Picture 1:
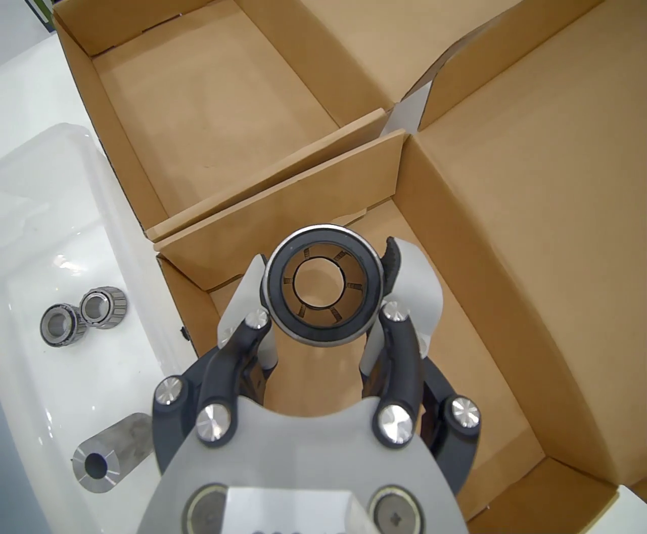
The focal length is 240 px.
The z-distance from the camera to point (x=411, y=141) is 18.3 cm.
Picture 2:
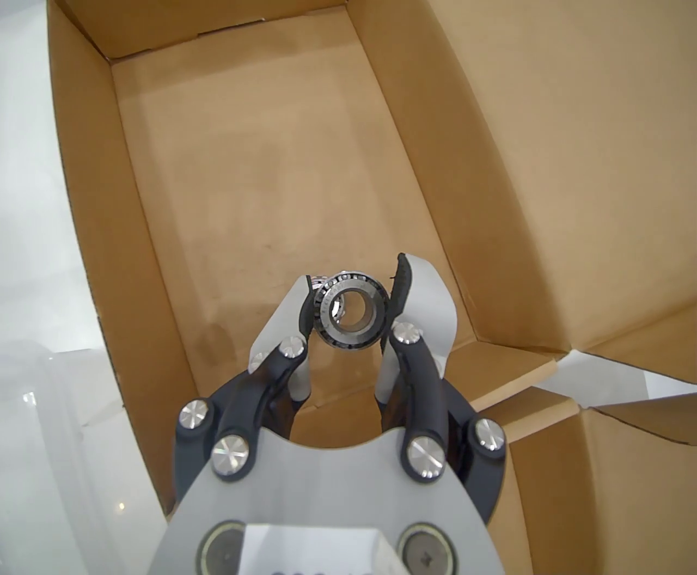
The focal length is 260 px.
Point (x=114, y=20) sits 15.6 cm from the camera.
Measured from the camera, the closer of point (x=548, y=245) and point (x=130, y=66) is point (x=548, y=245).
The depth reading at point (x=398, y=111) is 18.6 cm.
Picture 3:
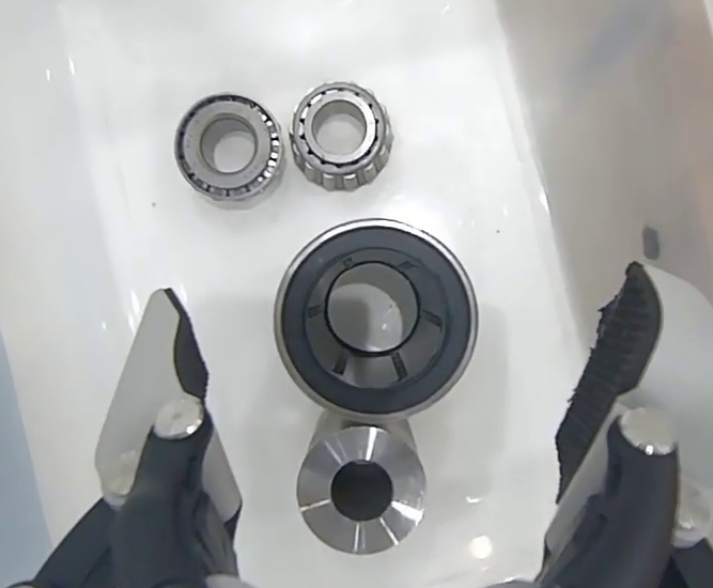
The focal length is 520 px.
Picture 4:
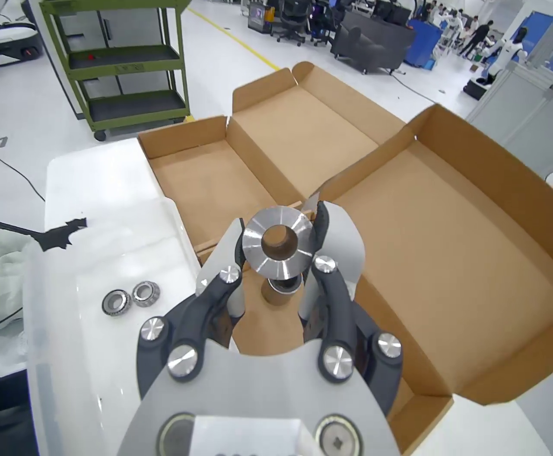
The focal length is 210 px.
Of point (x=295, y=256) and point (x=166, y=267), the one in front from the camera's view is point (x=295, y=256).
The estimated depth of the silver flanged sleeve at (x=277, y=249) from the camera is 11.7 cm.
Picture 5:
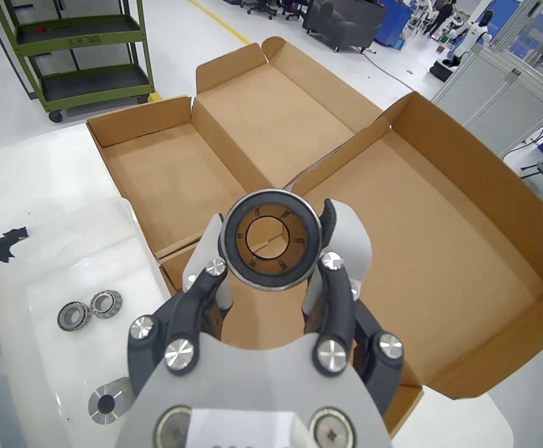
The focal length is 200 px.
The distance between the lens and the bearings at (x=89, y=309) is 27.0 cm.
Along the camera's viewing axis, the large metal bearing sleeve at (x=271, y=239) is 36.6 cm out.
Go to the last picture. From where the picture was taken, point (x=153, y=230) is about 33.9 cm away.
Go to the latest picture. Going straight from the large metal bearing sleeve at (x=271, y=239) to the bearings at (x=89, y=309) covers 28.8 cm.
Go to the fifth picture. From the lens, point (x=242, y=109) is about 42.0 cm away.
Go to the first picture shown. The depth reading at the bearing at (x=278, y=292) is 10.1 cm.
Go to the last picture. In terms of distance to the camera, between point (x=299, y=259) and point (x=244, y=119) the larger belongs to point (x=244, y=119).
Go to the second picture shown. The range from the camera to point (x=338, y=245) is 18.5 cm.
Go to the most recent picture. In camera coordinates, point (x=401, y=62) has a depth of 281.7 cm.
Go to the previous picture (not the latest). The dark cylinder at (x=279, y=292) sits 27.4 cm from the camera.
